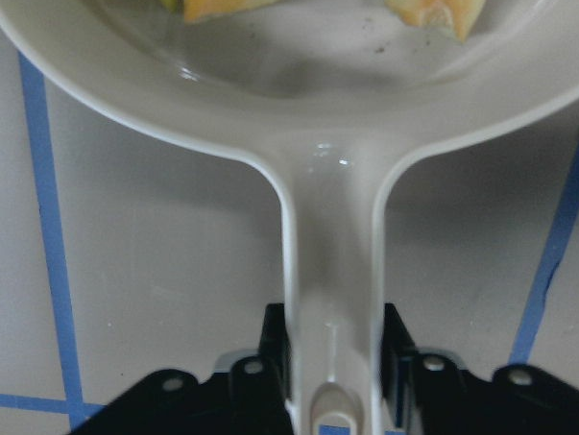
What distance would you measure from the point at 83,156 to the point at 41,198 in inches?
1.21

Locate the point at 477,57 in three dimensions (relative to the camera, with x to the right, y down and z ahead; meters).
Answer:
(0.073, -0.062, 0.172)

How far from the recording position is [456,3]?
5.66 inches

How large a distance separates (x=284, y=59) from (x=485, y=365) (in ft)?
0.60

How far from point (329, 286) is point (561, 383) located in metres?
0.07

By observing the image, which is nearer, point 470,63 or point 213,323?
point 470,63

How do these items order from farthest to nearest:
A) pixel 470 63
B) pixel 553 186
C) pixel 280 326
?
1. pixel 553 186
2. pixel 470 63
3. pixel 280 326

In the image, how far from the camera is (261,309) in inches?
8.94

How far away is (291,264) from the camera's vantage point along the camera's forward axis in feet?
0.47

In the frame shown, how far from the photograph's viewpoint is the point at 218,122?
0.15 m

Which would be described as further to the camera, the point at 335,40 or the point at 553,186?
the point at 553,186

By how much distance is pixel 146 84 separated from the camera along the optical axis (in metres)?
0.16

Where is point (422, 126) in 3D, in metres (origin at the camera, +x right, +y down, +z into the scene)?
(0.043, -0.030, 0.146)

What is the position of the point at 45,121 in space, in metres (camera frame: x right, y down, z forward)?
(-0.107, -0.042, 0.198)

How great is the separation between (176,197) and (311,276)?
8.7 centimetres

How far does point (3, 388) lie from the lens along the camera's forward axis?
0.836 ft

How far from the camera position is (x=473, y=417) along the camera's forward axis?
0.268 feet

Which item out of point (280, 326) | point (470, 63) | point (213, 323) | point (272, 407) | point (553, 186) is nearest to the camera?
point (272, 407)

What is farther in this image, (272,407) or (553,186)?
(553,186)

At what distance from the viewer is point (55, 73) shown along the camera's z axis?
12.0cm

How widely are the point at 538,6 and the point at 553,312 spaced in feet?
0.47

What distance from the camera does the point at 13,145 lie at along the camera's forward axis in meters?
0.20

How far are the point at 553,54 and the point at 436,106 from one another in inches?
1.57
